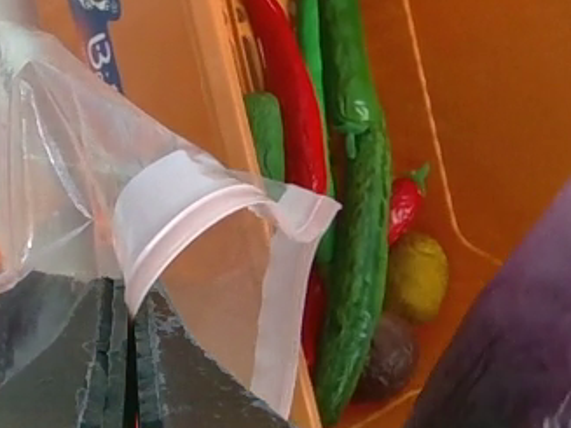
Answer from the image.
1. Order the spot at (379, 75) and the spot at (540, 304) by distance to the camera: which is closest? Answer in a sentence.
The spot at (540, 304) is nearer the lens.
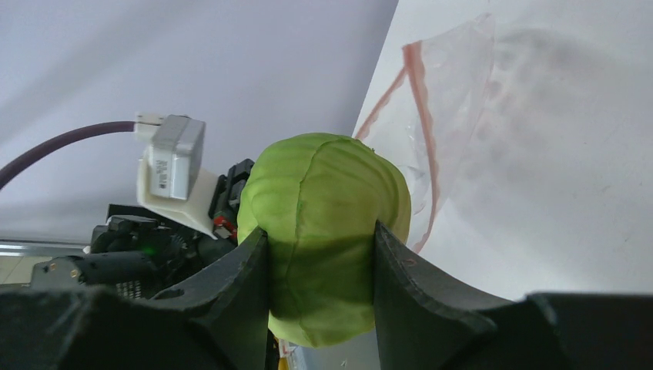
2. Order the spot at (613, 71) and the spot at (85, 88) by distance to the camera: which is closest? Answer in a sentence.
The spot at (613, 71) is nearer the lens.
